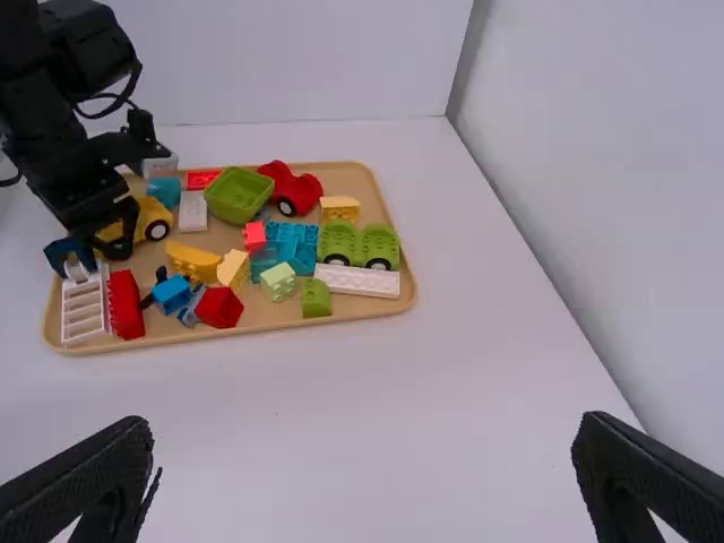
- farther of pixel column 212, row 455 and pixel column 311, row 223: Pixel column 311, row 223.
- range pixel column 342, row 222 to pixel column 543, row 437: 31.5 centimeters.
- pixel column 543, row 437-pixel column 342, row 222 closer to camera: Pixel column 543, row 437.
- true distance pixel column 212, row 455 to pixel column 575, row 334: 39.9 centimeters.
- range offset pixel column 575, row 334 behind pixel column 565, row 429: 7.6 centimeters.
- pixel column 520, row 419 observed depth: 42.6 centimeters.
